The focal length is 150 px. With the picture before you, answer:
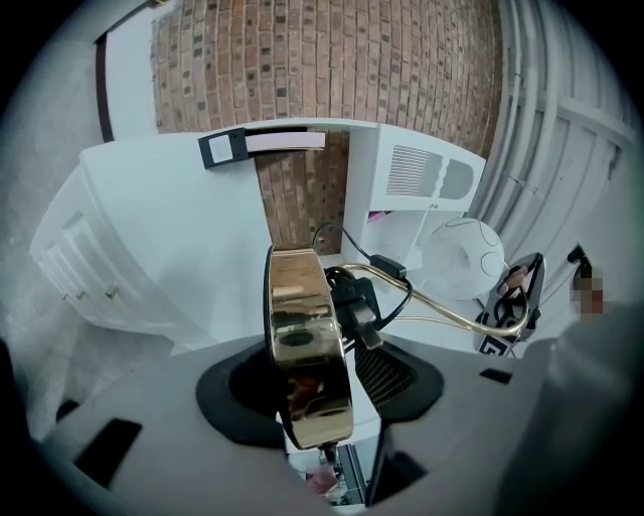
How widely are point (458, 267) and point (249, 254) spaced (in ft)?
6.12

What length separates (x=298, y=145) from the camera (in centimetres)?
35.3

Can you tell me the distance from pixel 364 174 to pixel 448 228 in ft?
2.38

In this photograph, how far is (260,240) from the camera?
726 millimetres

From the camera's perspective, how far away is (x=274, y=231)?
90.7 centimetres

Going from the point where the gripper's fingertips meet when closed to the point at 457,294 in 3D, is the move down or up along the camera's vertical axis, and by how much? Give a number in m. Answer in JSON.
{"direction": "down", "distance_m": 0.362}

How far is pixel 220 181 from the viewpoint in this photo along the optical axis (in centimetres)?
41.4

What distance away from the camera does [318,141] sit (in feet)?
1.16

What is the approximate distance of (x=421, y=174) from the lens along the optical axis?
49.8cm

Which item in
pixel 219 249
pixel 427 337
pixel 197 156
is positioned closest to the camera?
pixel 197 156

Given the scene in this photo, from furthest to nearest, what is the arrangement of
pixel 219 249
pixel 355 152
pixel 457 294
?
pixel 457 294 → pixel 355 152 → pixel 219 249

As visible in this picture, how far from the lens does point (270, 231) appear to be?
903mm

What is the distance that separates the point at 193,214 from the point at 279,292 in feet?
1.32

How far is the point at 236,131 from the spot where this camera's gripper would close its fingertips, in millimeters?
465

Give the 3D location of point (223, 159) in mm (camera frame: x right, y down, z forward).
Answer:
(-262, -258, 325)

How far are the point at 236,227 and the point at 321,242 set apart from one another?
0.60m

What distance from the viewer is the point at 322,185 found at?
0.78m

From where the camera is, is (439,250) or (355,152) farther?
(439,250)

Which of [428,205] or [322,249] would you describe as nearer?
[428,205]

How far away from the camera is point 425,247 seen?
101.6 cm

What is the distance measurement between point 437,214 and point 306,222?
2.861 ft

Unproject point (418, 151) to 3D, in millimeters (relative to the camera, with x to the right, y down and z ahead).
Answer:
(349, -379, 434)

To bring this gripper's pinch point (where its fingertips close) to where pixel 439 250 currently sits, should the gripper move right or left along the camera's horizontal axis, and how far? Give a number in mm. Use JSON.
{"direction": "right", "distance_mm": 800}

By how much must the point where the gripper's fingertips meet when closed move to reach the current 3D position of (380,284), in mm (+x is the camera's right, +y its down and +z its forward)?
(443, 166, 998)

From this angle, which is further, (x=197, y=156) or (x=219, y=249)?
(x=219, y=249)

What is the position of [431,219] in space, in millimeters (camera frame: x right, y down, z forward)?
(763, -257, 914)

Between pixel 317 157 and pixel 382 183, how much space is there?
379mm
